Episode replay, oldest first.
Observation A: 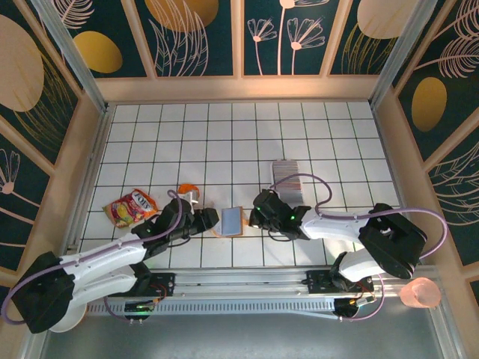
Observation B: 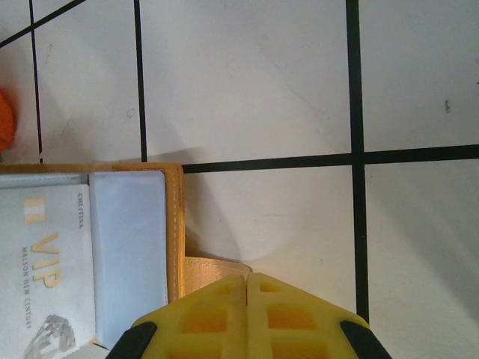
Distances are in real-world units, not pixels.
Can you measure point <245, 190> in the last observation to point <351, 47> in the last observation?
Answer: about 6.3 cm
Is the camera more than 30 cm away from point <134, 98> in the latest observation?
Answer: no
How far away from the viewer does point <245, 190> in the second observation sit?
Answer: about 11.9 cm
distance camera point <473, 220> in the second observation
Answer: about 8.2 cm
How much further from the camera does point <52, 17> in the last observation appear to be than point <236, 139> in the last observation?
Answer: about 6.3 cm
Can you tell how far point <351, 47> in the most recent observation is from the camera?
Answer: about 9.6 cm
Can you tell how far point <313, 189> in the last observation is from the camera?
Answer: about 10.5 cm
